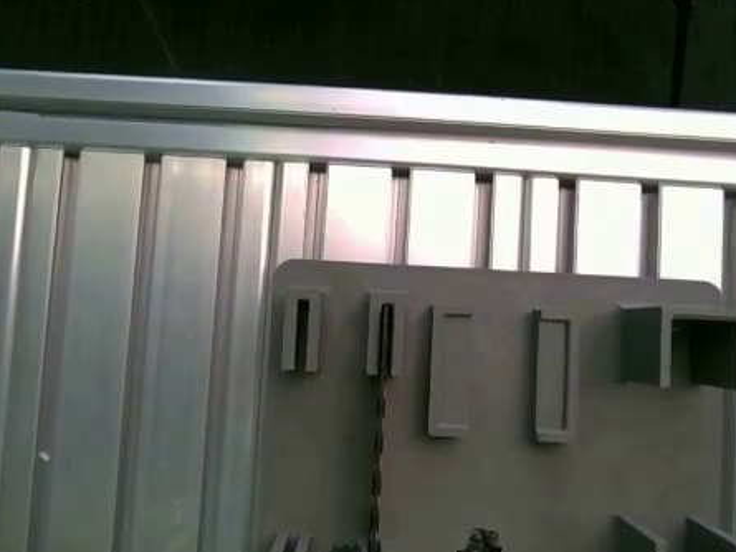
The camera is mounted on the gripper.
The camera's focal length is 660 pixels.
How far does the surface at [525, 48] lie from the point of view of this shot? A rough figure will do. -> About 1063 millimetres
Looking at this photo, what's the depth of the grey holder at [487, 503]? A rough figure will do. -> About 297 millimetres
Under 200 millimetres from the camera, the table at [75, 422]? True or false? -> False
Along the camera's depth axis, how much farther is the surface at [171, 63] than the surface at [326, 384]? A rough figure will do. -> About 755 millimetres
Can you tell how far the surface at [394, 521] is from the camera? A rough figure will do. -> About 295 millimetres
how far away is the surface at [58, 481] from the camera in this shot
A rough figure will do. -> About 296 millimetres
